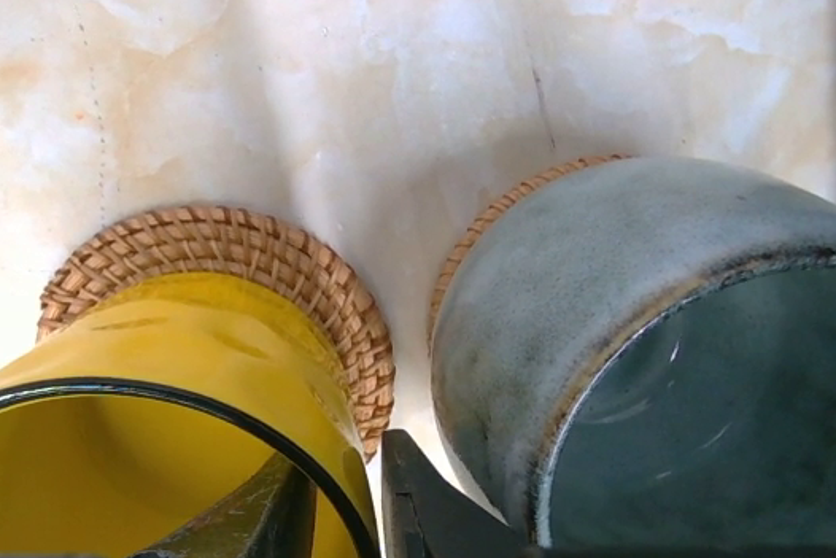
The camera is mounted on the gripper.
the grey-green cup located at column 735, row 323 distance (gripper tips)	10.5 cm
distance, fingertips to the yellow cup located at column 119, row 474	7.1 cm
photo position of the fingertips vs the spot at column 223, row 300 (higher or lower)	lower
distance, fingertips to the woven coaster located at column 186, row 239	7.3 cm
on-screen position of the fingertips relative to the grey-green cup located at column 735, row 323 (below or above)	below
